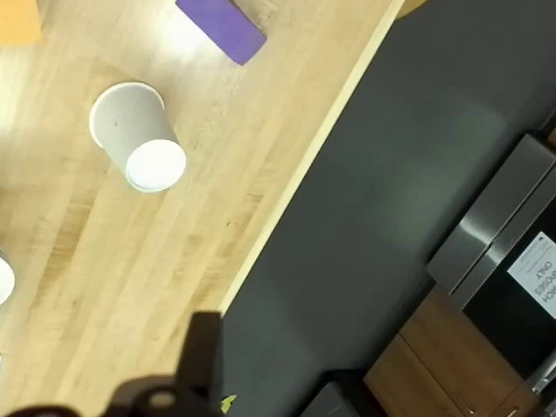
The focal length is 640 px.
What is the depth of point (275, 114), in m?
0.732
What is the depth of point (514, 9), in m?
2.115
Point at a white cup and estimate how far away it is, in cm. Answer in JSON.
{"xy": [133, 132], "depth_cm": 57.6}
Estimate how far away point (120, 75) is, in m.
0.613
